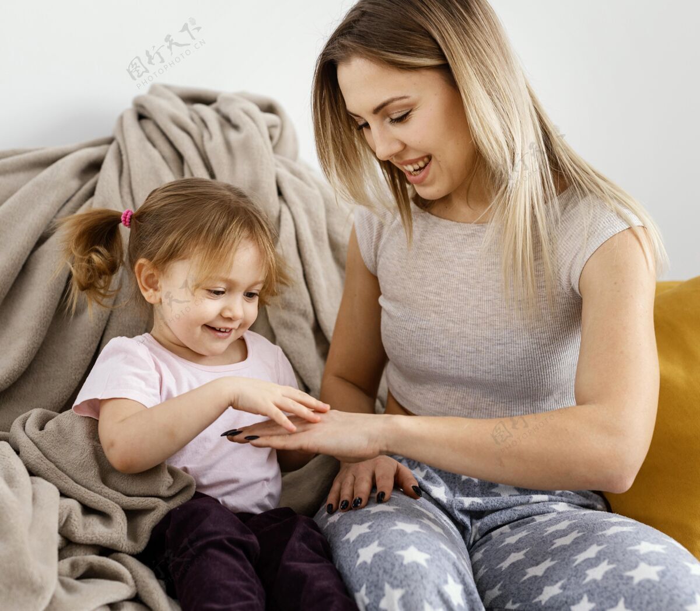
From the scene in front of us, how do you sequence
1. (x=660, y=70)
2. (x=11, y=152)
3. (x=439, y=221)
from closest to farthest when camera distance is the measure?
(x=439, y=221) → (x=11, y=152) → (x=660, y=70)

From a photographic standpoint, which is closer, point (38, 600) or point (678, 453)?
point (38, 600)

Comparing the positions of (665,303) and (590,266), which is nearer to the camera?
(590,266)

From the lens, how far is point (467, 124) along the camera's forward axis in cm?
109

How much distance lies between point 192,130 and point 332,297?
459mm

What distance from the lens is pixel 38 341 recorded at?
122 cm

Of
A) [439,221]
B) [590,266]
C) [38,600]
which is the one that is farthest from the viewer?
[439,221]

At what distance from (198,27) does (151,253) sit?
83 cm

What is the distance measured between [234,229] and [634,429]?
64cm

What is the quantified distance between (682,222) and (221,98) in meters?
1.31

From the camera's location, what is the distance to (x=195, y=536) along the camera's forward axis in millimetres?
929

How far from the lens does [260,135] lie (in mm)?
1487

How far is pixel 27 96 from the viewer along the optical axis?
1568 mm

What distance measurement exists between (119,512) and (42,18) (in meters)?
1.13

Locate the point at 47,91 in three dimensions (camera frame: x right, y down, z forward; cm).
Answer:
(-67, -48, 159)

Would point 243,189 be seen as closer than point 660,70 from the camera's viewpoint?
Yes

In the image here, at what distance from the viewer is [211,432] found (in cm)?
111

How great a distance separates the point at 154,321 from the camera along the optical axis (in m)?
1.19

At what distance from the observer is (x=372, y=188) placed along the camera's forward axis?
1277 mm

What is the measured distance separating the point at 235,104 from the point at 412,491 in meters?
0.93

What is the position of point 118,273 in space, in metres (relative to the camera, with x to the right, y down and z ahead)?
(-0.42, -0.06, 1.29)

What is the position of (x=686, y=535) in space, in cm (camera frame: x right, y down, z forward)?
(50, 34, 106)

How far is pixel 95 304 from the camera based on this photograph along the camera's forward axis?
4.18 feet
